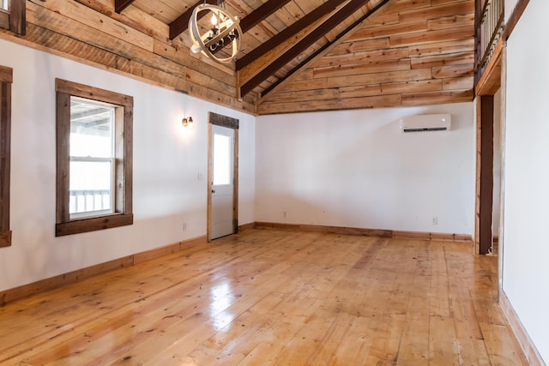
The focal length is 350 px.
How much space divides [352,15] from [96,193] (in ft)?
16.8

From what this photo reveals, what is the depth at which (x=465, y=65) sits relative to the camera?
241 inches

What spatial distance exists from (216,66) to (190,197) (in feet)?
7.60

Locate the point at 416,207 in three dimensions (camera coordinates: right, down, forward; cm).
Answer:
(265, 46, 652)

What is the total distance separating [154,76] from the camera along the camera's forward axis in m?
4.79

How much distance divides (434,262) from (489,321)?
1974 mm

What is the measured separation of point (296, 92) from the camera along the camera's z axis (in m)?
7.35

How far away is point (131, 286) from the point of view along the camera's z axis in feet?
12.2

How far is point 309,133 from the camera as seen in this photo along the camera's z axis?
730 cm

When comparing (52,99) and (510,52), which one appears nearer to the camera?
(510,52)

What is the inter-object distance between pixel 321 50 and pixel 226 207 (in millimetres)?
3633

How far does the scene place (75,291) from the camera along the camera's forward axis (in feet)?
11.6

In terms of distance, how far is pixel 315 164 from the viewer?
7.27m

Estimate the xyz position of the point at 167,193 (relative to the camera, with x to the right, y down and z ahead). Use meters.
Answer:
(-1.57, 0.15, 5.13)

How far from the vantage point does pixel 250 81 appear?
6762 millimetres

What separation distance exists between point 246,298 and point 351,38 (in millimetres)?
5435

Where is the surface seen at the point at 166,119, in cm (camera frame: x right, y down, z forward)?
(-156, -92, 508)

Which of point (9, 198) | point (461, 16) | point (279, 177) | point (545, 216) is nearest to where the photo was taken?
point (545, 216)

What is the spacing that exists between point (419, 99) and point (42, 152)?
593 cm

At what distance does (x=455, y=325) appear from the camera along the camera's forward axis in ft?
9.21

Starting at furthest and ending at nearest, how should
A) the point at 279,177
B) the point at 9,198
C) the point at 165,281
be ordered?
the point at 279,177
the point at 165,281
the point at 9,198

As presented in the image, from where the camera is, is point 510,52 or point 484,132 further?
point 484,132
